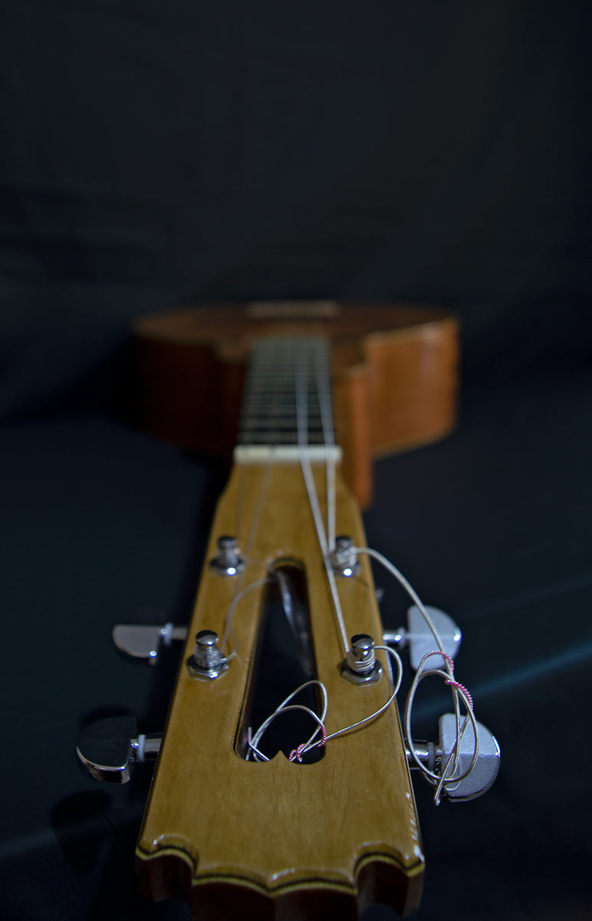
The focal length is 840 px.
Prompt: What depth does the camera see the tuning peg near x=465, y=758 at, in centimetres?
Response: Around 23.5 centimetres.

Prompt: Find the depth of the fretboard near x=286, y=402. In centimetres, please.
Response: About 44.5 centimetres.

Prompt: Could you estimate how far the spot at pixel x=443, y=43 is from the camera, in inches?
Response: The camera is 26.2 inches from the spot at pixel x=443, y=43.

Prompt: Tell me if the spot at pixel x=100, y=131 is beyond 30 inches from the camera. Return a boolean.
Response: False

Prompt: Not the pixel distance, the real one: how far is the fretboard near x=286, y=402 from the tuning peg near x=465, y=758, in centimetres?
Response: I'd say 24.5 centimetres.

